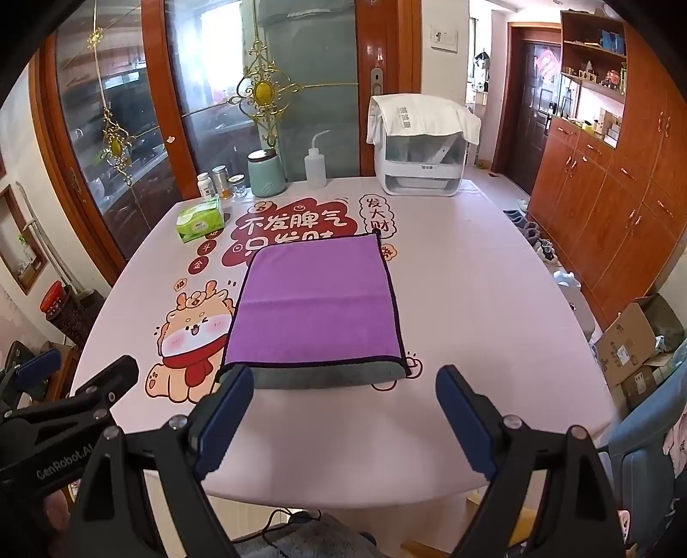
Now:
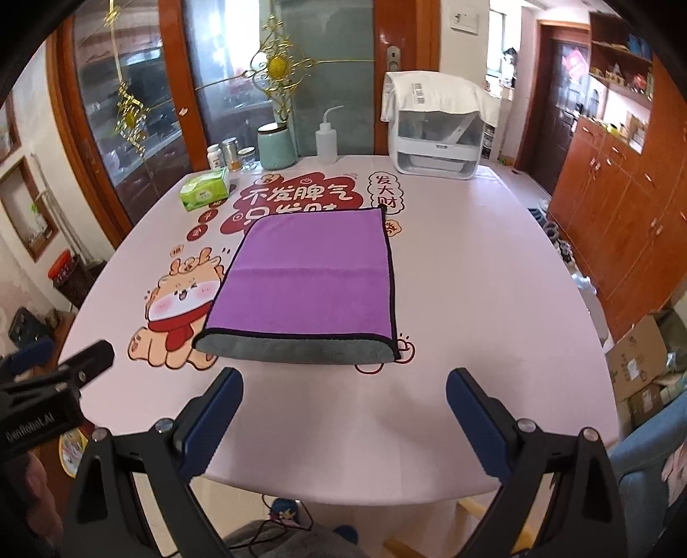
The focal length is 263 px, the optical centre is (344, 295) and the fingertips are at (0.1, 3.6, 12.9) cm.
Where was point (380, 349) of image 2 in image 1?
[393, 369]
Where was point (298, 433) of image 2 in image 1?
[327, 450]
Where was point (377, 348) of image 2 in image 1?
[391, 368]
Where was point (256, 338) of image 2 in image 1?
[277, 369]
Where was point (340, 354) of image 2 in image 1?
[357, 376]
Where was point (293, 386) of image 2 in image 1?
[316, 409]
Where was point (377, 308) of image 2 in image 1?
[383, 331]
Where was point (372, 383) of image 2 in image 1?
[388, 398]
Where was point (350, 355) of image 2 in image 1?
[367, 376]
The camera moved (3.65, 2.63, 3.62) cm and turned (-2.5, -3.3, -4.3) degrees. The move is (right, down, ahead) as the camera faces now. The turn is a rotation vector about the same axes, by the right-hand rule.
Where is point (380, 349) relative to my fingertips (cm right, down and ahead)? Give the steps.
In image 1: (393, 369)
Lens distortion: small
With the camera's turn undone = (393, 369) rotated by (2.5, 3.3, 4.3) degrees = (403, 362)
Parallax in x = 403 - 380 = 23 px
Pixels from centre = 403 - 344 = 59 px
Depth = (focal length * move right - pixels from centre * move ahead) / parallax = (263 * 3.65 - 59 * 3.62) / 23 = (959.95 - 213.58) / 23 = 746.37 / 23 = 32.5 cm
Right of the camera: about 4.5 cm
Down from the camera: about 6.9 cm
Offset = (right, down, depth) - fingertips = (4.5, 6.9, 32.5) - (0.1, 3.6, 12.9) = (4.4, 3.3, 19.6) cm
Between the fingers? no
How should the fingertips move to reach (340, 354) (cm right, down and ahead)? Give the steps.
In image 1: (357, 376)
Lens distortion: small
With the camera's turn undone = (357, 376) rotated by (2.5, 3.3, 4.3) degrees = (366, 365)
Parallax in x = 366 - 340 = 26 px
Pixels from centre = 366 - 344 = 22 px
Depth = (focal length * move right - pixels from centre * move ahead) / parallax = (263 * 3.65 - 22 * 3.62) / 26 = (959.95 - 79.64) / 26 = 880.31 / 26 = 33.9 cm
Right of the camera = (x - centre x) * depth / focal length = (340 - 344) * 33.9 / 263 = -0.5 cm
Down from the camera = (y - centre y) * depth / focal length = (354 - 295) * 33.9 / 263 = 7.6 cm
Offset = (right, down, depth) - fingertips = (-0.5, 7.6, 33.9) - (0.1, 3.6, 12.9) = (-0.6, 4.0, 21.0) cm
Between the fingers? no
